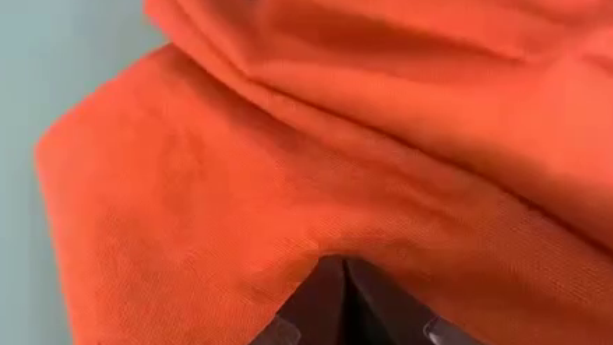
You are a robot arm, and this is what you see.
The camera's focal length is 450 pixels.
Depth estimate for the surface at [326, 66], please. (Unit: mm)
127 millimeters.
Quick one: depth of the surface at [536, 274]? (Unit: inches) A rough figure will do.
4 inches.
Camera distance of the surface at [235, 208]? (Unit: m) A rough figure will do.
0.12 meters.
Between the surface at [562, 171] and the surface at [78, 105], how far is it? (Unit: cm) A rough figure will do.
14 centimeters.
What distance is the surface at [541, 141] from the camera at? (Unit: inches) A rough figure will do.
4 inches.
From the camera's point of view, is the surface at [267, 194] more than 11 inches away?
No.
